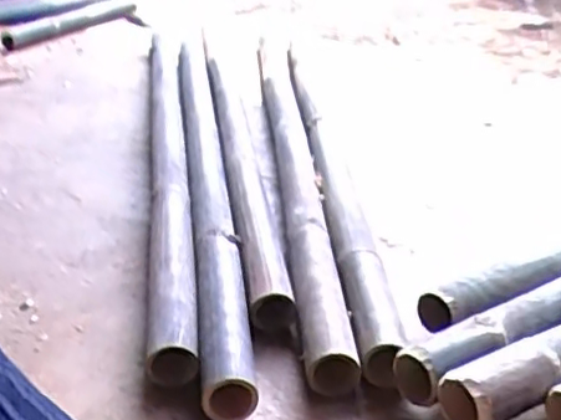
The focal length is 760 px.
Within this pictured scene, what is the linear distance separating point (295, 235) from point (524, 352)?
0.397 m

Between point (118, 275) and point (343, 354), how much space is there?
15.28 inches

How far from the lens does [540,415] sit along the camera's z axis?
779 mm

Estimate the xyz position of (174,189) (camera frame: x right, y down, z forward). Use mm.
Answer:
(-169, -33, 1202)

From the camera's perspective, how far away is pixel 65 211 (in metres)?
1.230

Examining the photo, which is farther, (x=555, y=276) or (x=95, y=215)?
(x=95, y=215)

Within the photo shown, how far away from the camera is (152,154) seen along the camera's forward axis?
1360 mm

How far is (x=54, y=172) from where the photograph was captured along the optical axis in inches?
53.88

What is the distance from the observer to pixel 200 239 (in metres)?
1.044

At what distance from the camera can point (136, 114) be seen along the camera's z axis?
160.3 centimetres

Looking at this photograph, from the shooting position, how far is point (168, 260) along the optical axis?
101.8 centimetres

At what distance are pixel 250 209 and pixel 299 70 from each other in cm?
172.8

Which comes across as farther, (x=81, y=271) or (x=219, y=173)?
(x=219, y=173)

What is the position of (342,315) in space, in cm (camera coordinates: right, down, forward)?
(7.4, 12.4, 89.9)

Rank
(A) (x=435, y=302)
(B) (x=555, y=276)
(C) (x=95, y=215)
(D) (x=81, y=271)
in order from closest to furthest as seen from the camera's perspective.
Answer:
(A) (x=435, y=302) → (B) (x=555, y=276) → (D) (x=81, y=271) → (C) (x=95, y=215)

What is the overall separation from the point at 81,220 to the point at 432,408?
660 millimetres

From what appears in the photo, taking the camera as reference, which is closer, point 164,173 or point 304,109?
point 164,173

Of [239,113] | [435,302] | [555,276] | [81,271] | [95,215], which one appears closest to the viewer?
[435,302]

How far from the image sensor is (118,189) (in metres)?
1.308

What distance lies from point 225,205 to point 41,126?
0.595 m

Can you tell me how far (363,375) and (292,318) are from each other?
0.116 meters

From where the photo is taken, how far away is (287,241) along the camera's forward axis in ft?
3.581

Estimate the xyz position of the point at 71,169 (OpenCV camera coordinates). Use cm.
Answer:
(-38.6, -7.5, 138.6)
